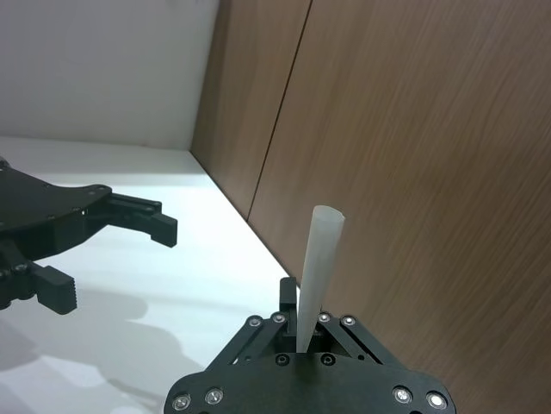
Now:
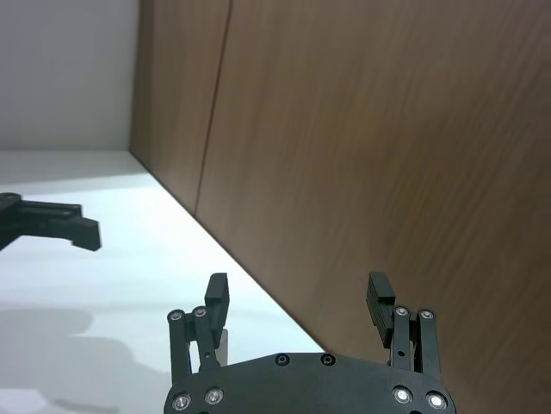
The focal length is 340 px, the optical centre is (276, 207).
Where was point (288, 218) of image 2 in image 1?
[343, 233]
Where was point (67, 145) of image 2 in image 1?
[136, 141]
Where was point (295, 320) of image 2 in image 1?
hidden
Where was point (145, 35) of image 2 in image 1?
[217, 43]
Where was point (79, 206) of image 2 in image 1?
[160, 203]
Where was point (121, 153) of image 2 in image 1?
[182, 153]
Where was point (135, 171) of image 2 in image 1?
[194, 171]
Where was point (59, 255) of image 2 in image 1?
[122, 244]
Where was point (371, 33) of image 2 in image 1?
[452, 54]
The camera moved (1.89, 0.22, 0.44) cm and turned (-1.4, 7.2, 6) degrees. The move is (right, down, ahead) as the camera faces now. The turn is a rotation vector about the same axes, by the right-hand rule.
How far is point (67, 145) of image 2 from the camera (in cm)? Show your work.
In image 1: (136, 141)
Lens distortion: small
Corrected for the turn = (136, 141) rotated by (1.4, -7.2, -6) degrees = (75, 146)
Disparity in x = 75 - 67 = 8 px, too small to triangulate
Estimated depth ~ 80.1 cm
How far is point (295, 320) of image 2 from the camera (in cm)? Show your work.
In image 1: hidden, so can't triangulate
Estimated depth ~ 49.0 cm
